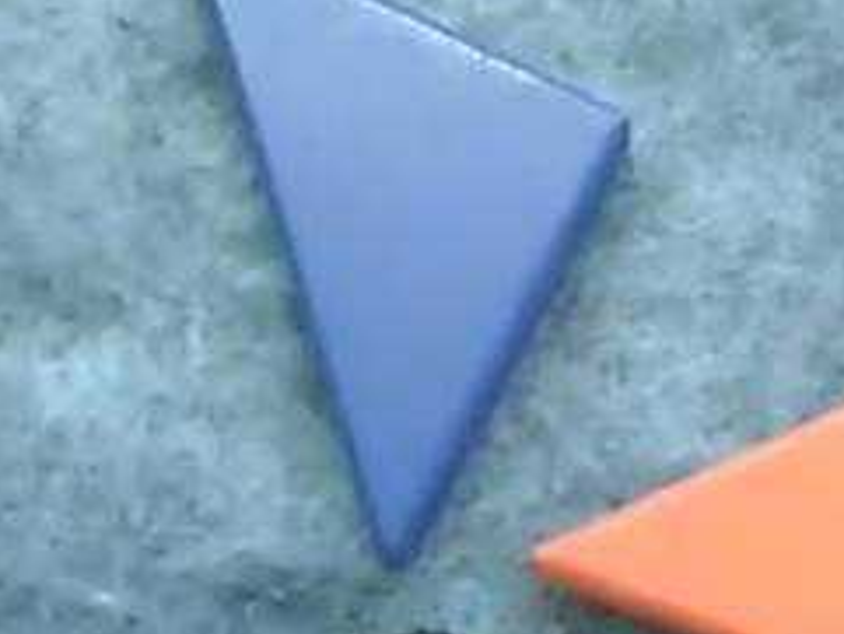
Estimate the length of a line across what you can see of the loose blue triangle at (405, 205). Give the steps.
Physical span ≈ 3.2 cm
Opposite edges: (283, 242), (625, 140)
Apparent span = √((625 - 283)² + (242 - 140)²) = 357 px
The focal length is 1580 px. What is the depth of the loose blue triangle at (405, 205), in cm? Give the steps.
Distance from the camera = focal length · physical span / apparent span = 1580 · 3.2 / 357 = 14.2 cm
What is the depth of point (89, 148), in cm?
15.3
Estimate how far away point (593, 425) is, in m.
0.146
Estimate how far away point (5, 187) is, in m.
0.153
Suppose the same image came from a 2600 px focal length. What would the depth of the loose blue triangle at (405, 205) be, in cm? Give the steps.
Distance from the camera = focal length · physical span / apparent span = 2600 · 3.2 / 357 = 23.3 cm
